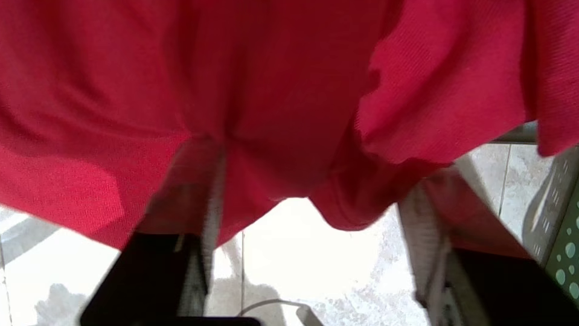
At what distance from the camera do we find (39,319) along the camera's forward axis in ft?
1.84

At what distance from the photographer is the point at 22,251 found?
535 mm

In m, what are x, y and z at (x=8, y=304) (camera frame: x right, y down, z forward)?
(-0.409, 0.206, 0.556)

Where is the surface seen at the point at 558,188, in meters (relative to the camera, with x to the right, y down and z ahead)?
(0.346, 0.033, 0.517)

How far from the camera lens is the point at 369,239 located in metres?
0.53

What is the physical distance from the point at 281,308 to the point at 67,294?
1.003 feet

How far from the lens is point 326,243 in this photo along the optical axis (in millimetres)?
534

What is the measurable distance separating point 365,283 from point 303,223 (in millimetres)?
123

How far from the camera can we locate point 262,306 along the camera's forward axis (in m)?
0.56

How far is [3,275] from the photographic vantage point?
545 millimetres

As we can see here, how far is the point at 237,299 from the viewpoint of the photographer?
1.818ft

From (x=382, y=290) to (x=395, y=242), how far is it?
0.07 meters

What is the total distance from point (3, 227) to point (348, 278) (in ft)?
1.58

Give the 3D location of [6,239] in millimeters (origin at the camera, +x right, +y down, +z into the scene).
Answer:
(-397, 108, 531)

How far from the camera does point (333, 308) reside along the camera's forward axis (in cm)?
55.8

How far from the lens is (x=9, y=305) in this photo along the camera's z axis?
556 mm
